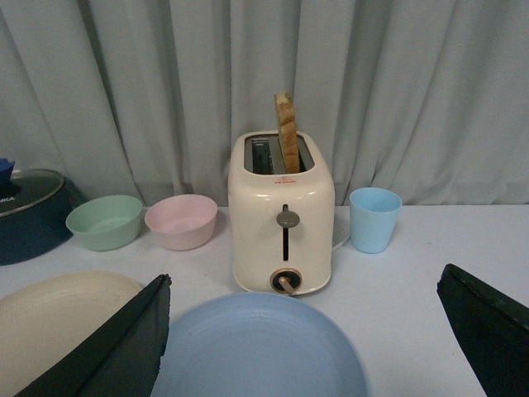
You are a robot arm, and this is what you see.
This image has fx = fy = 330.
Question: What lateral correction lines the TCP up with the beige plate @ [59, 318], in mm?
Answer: It comes to 262 mm left.

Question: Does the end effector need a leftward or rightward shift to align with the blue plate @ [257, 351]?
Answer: Easy: left.

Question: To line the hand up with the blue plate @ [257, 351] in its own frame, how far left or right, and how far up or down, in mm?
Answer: Move the gripper 17 mm left and 251 mm down.

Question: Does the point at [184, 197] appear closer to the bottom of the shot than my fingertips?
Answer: No.

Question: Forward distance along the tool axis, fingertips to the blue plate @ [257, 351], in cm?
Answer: Looks like 15.3 cm.

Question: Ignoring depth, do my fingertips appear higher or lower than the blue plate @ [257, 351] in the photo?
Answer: The fingertips are higher in the photo.

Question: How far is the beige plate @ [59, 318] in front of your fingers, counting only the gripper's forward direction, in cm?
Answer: I'd say 19.9 cm.

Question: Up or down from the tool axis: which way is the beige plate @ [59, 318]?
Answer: It's down in the gripper's frame.

